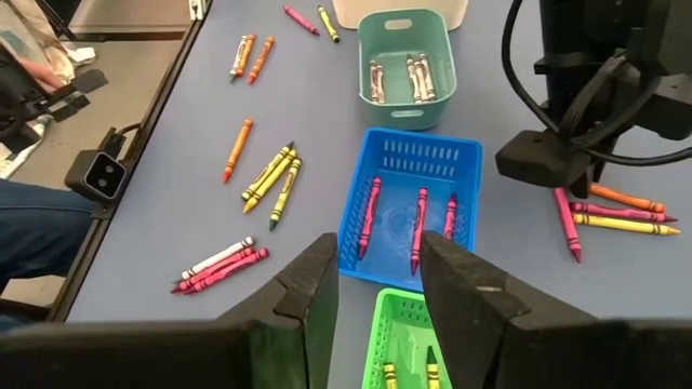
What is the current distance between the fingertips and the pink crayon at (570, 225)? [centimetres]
31 cm
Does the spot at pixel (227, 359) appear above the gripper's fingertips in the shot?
no
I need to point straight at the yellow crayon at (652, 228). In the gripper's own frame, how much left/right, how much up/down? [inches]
11 in to the right / 4 in down
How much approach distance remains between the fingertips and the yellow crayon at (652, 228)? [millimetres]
198 mm
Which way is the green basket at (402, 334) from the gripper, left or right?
right
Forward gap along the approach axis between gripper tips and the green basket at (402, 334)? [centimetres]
15 cm
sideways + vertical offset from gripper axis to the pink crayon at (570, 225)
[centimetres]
21 cm to the right / 9 cm down
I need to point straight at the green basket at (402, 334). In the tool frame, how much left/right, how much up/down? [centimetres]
4 cm to the right / 17 cm down
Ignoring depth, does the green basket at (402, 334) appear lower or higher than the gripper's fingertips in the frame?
lower
